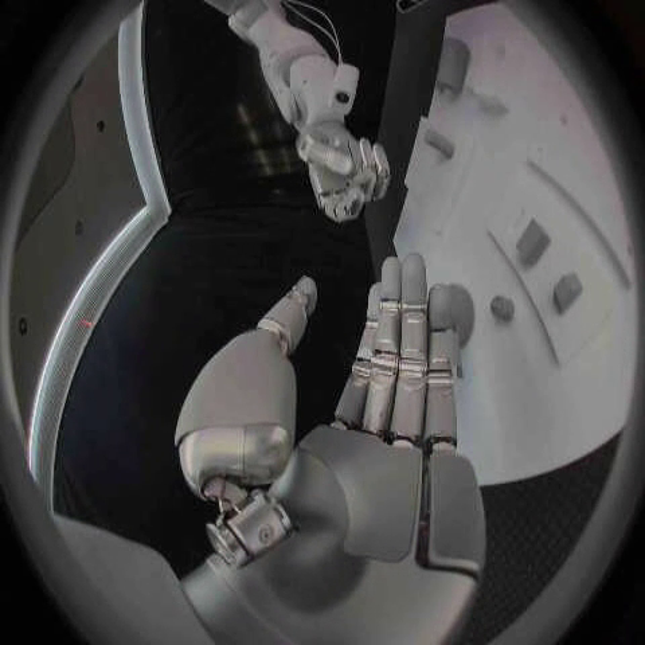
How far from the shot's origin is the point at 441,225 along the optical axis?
0.669ft

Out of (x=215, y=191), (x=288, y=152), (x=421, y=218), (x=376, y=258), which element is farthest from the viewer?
(x=215, y=191)

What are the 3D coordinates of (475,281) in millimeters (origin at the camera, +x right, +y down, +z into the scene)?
(154, -35, 150)

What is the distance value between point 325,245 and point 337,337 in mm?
556

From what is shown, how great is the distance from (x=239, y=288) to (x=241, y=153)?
0.820 meters

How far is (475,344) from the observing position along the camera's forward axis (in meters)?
0.148

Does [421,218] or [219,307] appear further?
[219,307]

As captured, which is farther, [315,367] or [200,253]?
[200,253]

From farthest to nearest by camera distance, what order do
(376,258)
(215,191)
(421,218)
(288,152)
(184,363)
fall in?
(215,191) → (288,152) → (184,363) → (376,258) → (421,218)

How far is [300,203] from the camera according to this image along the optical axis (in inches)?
53.49

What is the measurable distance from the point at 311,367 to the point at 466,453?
0.664 meters

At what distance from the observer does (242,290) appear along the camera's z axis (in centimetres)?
94.5

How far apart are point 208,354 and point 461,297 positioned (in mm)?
920

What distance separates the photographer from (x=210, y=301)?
903 mm

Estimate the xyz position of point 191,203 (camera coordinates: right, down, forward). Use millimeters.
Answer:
(-1329, -960, 1376)

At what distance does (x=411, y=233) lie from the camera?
0.291 meters

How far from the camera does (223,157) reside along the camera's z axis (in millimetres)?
1025

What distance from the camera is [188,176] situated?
1.133 m

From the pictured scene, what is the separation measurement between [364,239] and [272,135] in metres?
0.839

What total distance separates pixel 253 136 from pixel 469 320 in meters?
1.394

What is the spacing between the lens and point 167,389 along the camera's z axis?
646 mm

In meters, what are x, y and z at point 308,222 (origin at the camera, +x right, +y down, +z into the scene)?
(-0.126, -0.600, 1.265)

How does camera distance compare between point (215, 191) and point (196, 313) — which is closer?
point (196, 313)
